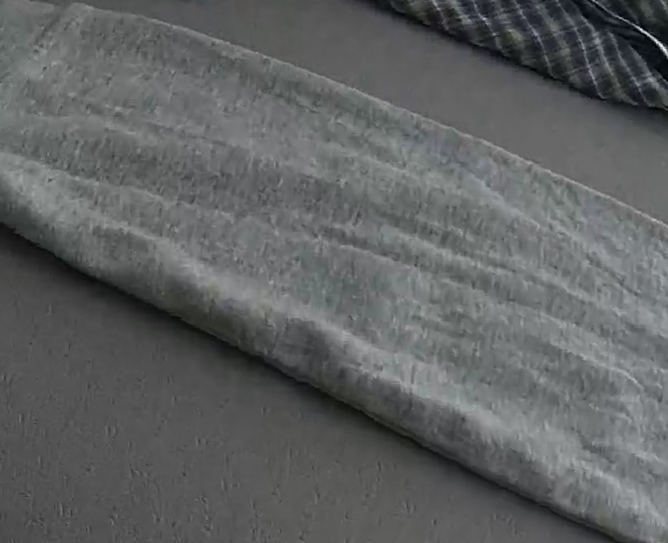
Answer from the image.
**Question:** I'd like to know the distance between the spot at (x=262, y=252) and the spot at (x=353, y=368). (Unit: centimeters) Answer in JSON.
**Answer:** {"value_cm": 5.0}

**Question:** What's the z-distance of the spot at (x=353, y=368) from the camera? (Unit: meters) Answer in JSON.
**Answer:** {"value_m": 0.206}

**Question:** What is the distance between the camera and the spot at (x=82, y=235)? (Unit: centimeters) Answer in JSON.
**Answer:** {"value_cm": 21.9}

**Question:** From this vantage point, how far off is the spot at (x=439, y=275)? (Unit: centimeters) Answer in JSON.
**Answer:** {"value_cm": 24.1}

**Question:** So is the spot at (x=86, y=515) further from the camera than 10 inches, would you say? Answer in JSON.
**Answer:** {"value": false}

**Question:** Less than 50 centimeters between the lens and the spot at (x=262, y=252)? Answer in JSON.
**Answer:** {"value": true}

